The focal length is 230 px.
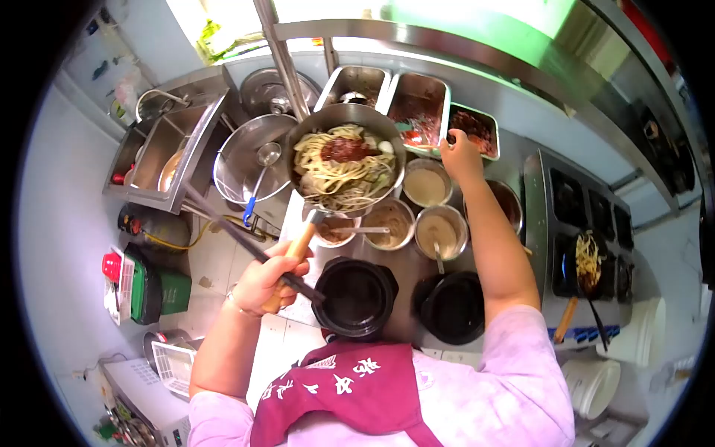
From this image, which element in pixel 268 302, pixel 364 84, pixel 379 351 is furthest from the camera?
pixel 364 84

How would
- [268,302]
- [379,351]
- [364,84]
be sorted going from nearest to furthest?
[268,302]
[379,351]
[364,84]

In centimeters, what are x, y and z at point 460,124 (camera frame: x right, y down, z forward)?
(27.6, -33.1, 60.3)

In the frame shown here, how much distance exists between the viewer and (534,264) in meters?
0.544

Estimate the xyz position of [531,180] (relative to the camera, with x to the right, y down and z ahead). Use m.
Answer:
(0.549, -0.177, 0.624)

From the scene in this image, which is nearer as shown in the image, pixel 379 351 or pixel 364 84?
pixel 379 351

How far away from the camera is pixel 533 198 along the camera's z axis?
0.601 m

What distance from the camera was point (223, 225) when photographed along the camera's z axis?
0.862 ft

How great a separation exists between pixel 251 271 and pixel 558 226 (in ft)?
2.452

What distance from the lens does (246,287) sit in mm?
252

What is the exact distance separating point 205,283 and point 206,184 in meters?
0.999

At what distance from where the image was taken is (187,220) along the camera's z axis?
1320 mm

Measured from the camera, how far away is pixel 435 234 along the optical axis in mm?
610

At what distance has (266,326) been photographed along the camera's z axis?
134.7 centimetres

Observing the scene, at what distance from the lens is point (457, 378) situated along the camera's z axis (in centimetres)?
22.0

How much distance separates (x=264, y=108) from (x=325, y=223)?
72.7 centimetres

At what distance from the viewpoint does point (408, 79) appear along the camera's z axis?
2.074 feet

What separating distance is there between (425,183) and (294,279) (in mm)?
468

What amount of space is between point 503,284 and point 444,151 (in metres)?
0.253

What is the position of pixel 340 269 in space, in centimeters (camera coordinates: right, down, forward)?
(-6.8, 8.3, 52.3)

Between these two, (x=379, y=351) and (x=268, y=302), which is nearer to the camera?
(x=268, y=302)

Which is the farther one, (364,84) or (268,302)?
(364,84)

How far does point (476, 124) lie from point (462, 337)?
63.8cm
